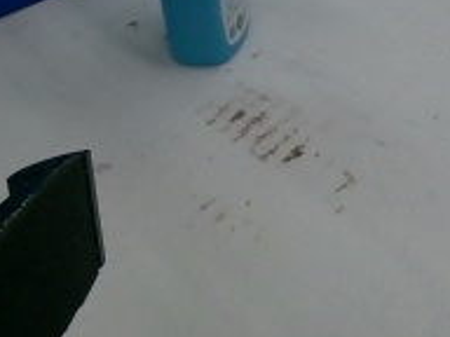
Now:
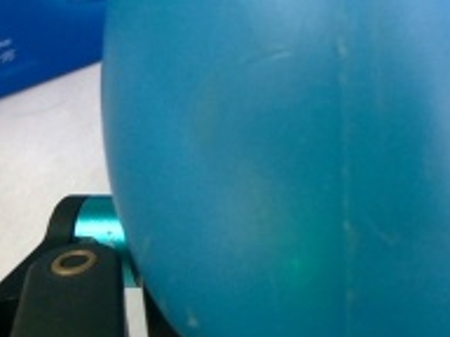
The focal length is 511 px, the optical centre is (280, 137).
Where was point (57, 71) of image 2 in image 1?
[17, 3]
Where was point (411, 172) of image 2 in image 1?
out of view
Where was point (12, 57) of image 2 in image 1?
out of view
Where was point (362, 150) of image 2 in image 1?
out of view
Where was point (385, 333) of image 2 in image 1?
out of view
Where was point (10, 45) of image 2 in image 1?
out of view
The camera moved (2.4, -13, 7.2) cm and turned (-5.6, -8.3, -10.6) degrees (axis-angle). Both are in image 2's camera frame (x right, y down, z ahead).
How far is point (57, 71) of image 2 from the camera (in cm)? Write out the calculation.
In image 1: (17, 3)
Lens distortion: small
With the camera's turn undone = (17, 3) rotated by (5.6, 8.3, 10.6) degrees = (129, -81)
Parallax in y = -81 − 71 = -152 px
Pixels from centre = -81 − 137 = -218 px
Depth = (focal length × move down − pixels from centre × move ahead) ÷ parallax = (511 × (-13) − (-218) × 7.2) ÷ (-152) = (-6643 − (-1569.6)) ÷ (-152) = -5073.4 ÷ (-152) = 33.4 cm
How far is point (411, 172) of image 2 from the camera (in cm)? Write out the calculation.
In image 1: out of view, so can't triangulate
Depth by eye ≈ 5.3 cm
